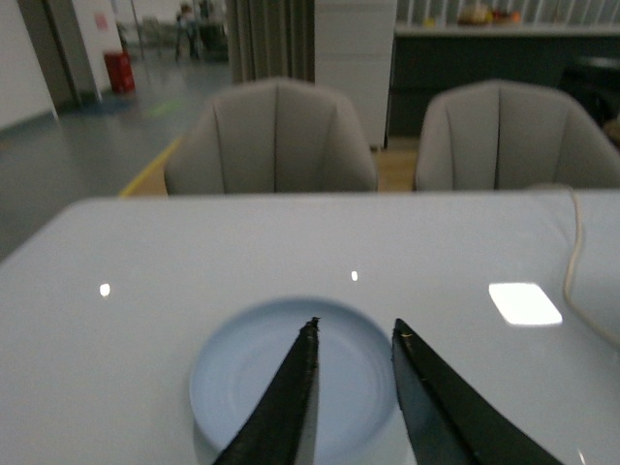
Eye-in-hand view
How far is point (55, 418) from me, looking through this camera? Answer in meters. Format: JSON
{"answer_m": 0.353}

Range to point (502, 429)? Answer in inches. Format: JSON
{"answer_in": 2.5}

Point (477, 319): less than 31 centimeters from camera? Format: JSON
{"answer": false}

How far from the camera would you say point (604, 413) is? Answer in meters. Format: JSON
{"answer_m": 0.347}

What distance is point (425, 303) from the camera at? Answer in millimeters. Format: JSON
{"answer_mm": 475}

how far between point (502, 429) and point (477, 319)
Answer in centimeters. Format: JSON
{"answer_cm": 42.4}

